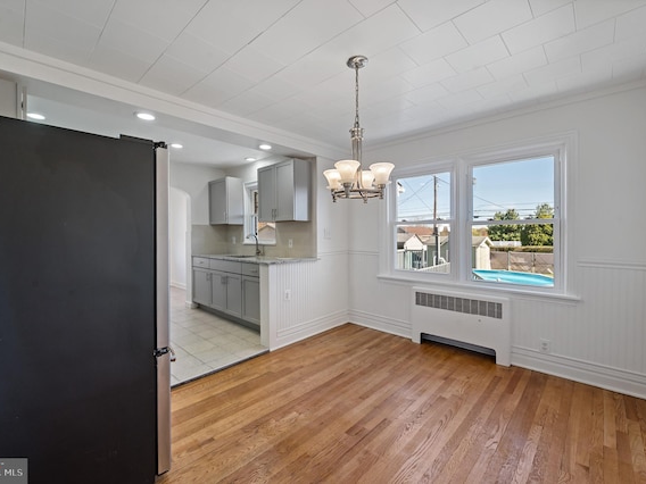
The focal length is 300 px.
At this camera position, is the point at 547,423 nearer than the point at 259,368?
Yes

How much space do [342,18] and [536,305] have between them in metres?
3.04

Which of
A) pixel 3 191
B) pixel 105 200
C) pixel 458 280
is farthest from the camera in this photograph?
pixel 458 280

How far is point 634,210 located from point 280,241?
390cm

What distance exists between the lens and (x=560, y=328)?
2933 mm

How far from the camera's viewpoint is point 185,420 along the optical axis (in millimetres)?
2183

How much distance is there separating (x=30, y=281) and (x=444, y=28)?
2.44 metres

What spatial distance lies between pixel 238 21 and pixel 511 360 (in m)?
3.73

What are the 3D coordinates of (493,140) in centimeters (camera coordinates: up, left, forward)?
(108, -179, 326)

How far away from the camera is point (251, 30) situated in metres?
1.78

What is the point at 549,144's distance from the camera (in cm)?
296

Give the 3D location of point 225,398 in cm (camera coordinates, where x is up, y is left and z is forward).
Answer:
(-131, 82, 249)

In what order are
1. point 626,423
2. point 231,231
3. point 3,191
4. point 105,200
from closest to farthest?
point 3,191
point 105,200
point 626,423
point 231,231

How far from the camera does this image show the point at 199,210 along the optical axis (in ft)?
17.9

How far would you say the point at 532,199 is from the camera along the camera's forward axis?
315 cm

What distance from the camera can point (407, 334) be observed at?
12.9 ft

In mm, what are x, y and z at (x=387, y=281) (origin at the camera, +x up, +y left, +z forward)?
(-532, -860, 4128)

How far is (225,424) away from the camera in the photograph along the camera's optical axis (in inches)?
84.8

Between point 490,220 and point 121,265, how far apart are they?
11.3 ft

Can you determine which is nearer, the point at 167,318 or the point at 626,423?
the point at 167,318

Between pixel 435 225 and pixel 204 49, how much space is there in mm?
3060

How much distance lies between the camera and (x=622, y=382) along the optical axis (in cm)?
264

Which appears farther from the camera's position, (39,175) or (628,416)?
(628,416)
